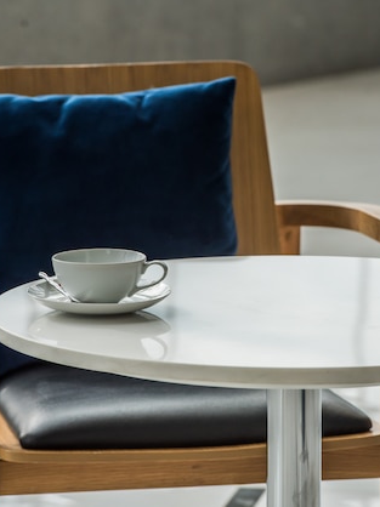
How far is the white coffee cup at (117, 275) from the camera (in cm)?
266.8
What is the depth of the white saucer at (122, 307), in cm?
265.9
